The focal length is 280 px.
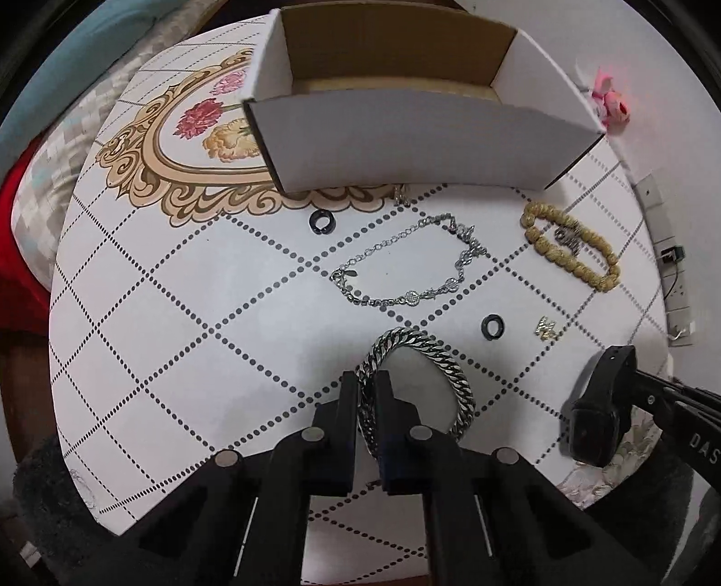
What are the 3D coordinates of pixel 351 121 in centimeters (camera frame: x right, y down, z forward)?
(-0.4, -7.2, 10.2)

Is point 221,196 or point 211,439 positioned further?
point 221,196

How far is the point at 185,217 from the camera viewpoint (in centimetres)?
14.6

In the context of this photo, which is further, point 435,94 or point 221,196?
point 221,196

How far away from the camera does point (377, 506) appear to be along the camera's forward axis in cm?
11.6

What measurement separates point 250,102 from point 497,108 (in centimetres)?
10.0

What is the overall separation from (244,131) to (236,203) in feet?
0.20

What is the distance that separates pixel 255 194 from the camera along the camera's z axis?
5.88 inches

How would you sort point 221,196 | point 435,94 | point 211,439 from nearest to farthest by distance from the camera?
point 435,94
point 211,439
point 221,196

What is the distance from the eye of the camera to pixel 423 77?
0.17m

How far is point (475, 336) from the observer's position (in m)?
0.14

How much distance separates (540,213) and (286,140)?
0.16 meters

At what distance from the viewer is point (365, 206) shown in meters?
0.15

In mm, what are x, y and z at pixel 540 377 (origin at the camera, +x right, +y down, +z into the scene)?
(104, 48, 132)

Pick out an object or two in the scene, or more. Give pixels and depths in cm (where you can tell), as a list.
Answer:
- round table (155,315): 13.3 cm
- open white cardboard box (406,146): 12.1 cm
- floral medallion (201,132): 16.0 cm
- thick silver chain bracelet (445,366)
- thin silver chain (406,265)
- small gold earring (547,327): 13.8 cm

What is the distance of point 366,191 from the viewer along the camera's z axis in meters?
0.15

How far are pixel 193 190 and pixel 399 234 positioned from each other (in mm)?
133

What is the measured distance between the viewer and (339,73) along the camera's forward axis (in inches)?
6.67
